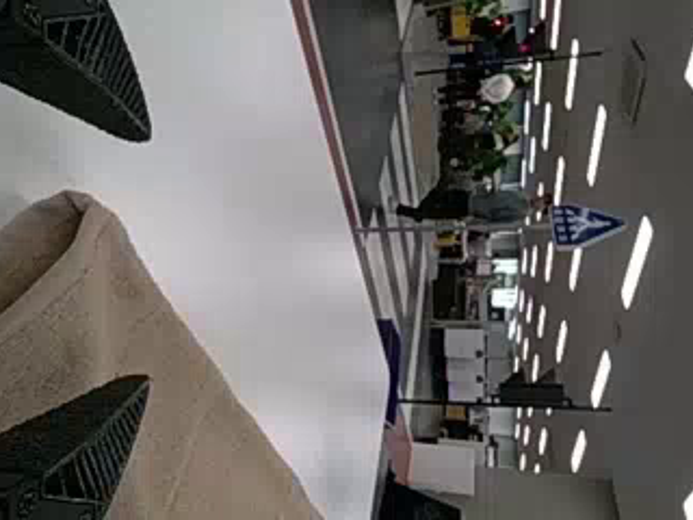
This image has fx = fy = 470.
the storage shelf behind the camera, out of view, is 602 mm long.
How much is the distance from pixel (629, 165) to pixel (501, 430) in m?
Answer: 5.01
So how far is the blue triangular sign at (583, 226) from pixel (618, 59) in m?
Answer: 3.56
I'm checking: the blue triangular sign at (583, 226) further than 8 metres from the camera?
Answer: Nope
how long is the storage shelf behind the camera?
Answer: 602 mm
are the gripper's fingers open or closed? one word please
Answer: open
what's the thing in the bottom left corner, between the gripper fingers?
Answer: it's a piece of beige-brown fabric.
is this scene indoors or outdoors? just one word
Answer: indoors
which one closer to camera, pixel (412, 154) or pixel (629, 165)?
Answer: pixel (629, 165)
